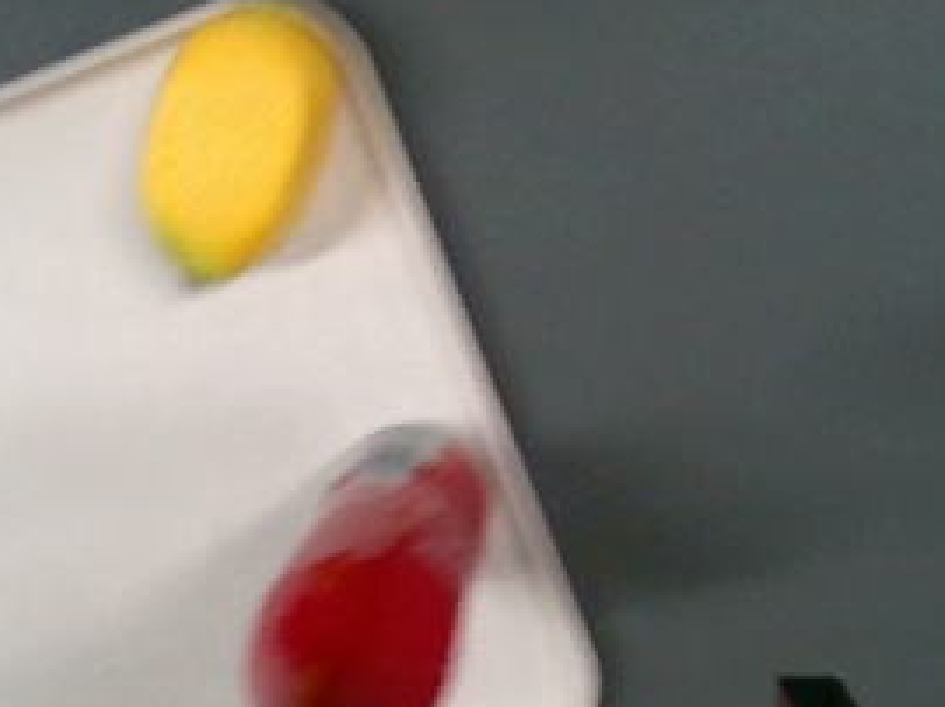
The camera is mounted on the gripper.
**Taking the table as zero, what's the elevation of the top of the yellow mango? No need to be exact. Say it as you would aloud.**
Five centimetres.

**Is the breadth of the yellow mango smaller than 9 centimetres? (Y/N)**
Y.

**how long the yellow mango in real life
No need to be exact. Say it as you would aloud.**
Eight centimetres.

